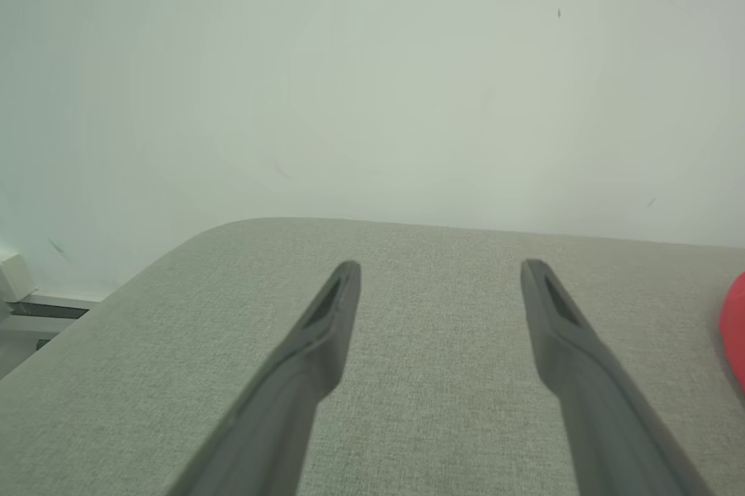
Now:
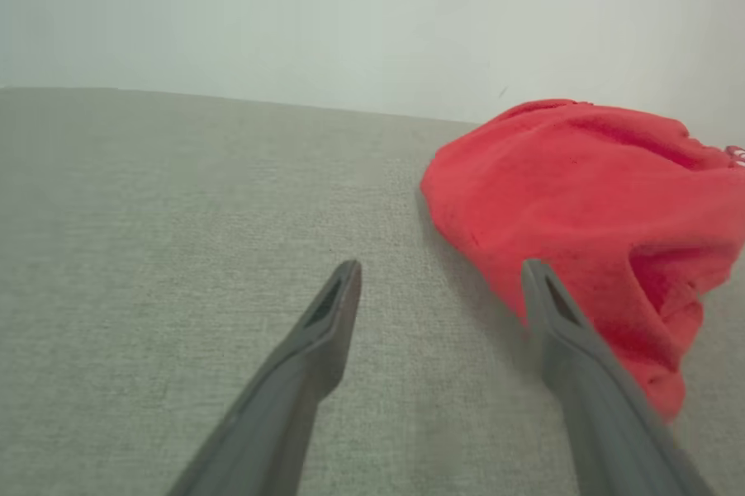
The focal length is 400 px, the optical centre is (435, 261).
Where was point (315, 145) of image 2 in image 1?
[508, 278]
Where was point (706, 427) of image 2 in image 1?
out of view
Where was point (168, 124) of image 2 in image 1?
[386, 257]
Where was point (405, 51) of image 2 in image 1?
[559, 172]
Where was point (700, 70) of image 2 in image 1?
out of view
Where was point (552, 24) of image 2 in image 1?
[706, 140]
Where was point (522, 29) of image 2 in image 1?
[674, 147]
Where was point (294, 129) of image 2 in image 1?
[485, 261]
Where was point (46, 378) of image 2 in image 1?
out of view
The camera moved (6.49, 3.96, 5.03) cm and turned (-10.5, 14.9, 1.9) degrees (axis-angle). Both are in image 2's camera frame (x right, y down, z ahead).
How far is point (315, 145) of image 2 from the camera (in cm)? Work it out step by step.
Same point in image 1: (508, 278)
Lens distortion: small
Corrected for the turn = (508, 278) rotated by (10.5, -14.9, -1.9) degrees = (402, 203)
Disparity in x = 402 - 315 = 87 px
Pixels from centre = 402 - 435 = -33 px
Depth = (focal length * move right - pixels from centre * move ahead) / disparity = (400 * 6.49 - (-33) * 5.03) / 87 = (2596 - (-165.99)) / 87 = 2761.99 / 87 = 31.7 cm
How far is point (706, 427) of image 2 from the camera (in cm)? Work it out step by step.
Same point in image 1: out of view, so can't triangulate
Depth by eye ≈ 18.2 cm
